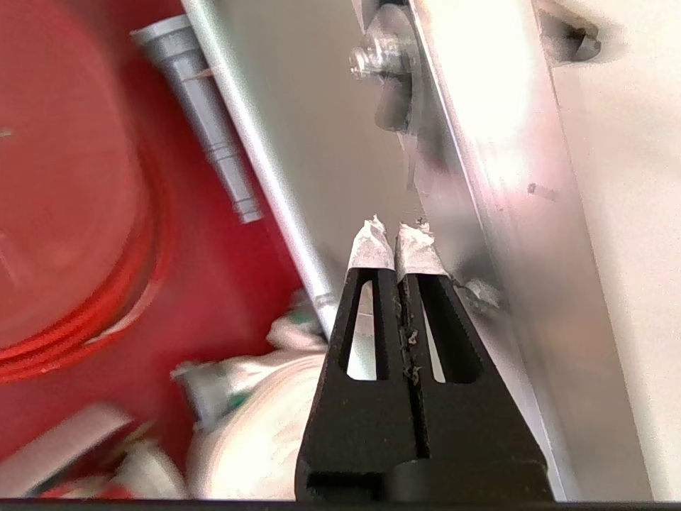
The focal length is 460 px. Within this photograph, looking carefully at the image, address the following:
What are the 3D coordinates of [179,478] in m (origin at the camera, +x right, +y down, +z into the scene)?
(-0.218, 0.303, 0.625)

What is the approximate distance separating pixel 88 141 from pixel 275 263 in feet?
1.214

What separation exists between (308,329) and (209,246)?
20.8 cm

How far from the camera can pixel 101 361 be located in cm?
64.9

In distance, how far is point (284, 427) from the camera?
676 millimetres

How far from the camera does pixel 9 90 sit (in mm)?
465

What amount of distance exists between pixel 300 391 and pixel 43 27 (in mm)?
549

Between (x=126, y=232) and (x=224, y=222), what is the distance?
0.228m

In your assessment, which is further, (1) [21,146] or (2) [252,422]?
(2) [252,422]

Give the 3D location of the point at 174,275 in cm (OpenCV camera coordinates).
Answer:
(-25.0, 3.0, 70.4)

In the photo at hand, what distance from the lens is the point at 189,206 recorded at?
71.4 centimetres

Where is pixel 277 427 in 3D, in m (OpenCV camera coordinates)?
(-0.090, 0.250, 0.670)

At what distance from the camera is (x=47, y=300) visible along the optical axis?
0.497 m

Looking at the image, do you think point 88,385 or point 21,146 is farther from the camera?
point 88,385

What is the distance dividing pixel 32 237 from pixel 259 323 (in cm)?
38.2

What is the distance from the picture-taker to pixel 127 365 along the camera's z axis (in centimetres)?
66.7

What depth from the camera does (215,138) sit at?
65.1cm

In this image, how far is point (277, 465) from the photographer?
66.9 cm

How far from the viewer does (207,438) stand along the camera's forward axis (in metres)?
0.637

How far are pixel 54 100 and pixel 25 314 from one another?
0.226 m
